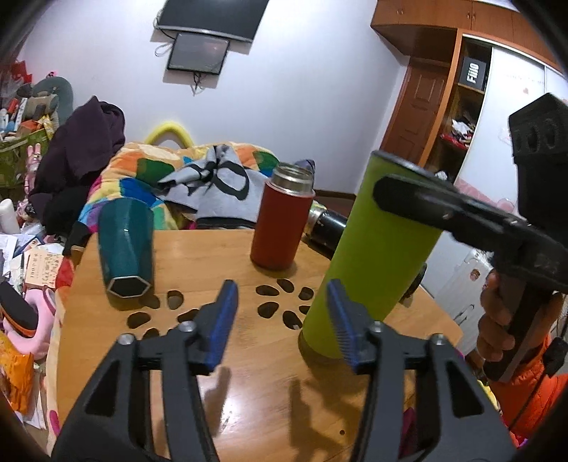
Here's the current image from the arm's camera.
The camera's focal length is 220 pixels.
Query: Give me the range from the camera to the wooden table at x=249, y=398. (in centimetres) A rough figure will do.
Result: 13 centimetres
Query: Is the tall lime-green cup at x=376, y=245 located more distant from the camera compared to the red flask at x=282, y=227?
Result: nope
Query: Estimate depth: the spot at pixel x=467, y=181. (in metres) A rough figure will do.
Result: 1.03 metres
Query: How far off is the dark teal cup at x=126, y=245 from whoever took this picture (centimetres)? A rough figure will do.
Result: 17 centimetres
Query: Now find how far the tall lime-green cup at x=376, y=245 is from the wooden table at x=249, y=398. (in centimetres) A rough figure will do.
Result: 15 centimetres
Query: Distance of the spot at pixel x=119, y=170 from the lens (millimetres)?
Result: 541 millimetres
